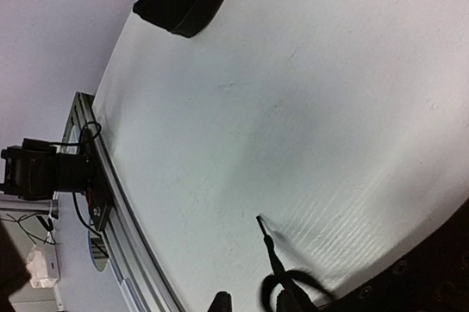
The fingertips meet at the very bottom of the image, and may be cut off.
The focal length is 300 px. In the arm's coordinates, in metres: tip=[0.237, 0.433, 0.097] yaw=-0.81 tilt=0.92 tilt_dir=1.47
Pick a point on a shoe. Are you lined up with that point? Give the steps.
Shoe: pixel (184, 3)
Spot straight below the gripper: (363, 256)
Gap right in the image ≈ -0.144 m
Gap up in the image ≈ 0.232 m
Image right, in the arm's axes = (cos(yaw), sin(yaw)) = (cos(-0.81), sin(-0.81)) = (0.689, -0.724)
Image up, in the arm's axes = (-sin(yaw), cos(yaw)) = (0.724, 0.689)
Move = gap right · image right + gap up · image up = -0.144 · (0.689, -0.724) + 0.232 · (0.724, 0.689) = (0.069, 0.264) m
Goal = tip + move = (0.237, 0.433) + (0.069, 0.264) = (0.306, 0.697) m
Distance to move = √(0.069² + 0.264²) = 0.273 m
Lined up (within 0.02 m)? 0.273 ≥ 0.02, so no
